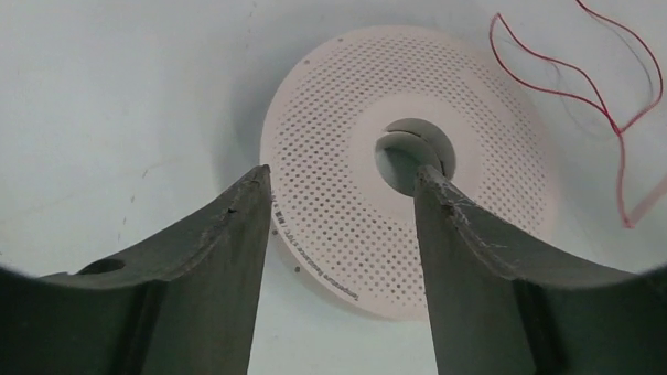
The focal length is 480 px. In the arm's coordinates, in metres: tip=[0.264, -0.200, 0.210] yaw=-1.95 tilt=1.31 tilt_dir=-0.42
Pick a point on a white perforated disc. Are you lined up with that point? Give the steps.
White perforated disc: at (390, 74)
Going straight down, the gripper lands at: (304, 252)
Gap right in the image ≈ 0.054 m
Gap up in the image ≈ 0.121 m
Image right, in the arm's axes = (cos(yaw), sin(yaw)) = (cos(-1.95), sin(-1.95)) = (-0.370, -0.929)
Image up, in the arm's axes = (-sin(yaw), cos(yaw)) = (0.929, -0.370)
Move = gap right × image right + gap up × image up = 0.054 × (-0.370, -0.929) + 0.121 × (0.929, -0.370) = (0.092, -0.095) m
Goal = tip + move = (0.264, -0.200) + (0.092, -0.095) = (0.356, -0.295) m
Length of the move = √(0.092² + (-0.095)²) = 0.132 m
Lined up (within 0.02 m)? 0.132 ≥ 0.02, so no
